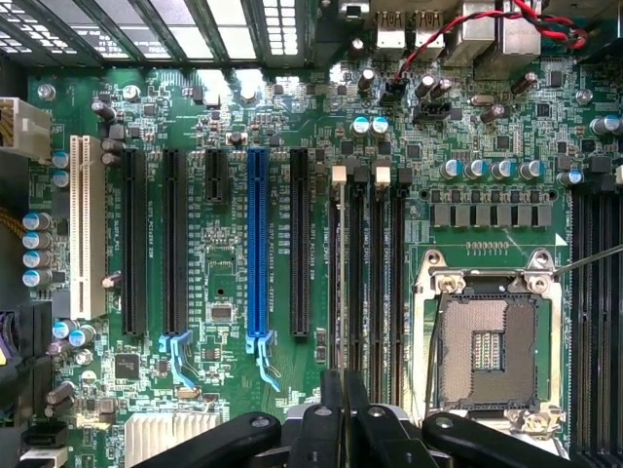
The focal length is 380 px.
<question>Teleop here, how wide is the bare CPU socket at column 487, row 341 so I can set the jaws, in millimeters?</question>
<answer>49mm.</answer>
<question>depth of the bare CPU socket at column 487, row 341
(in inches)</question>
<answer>7.6in.</answer>
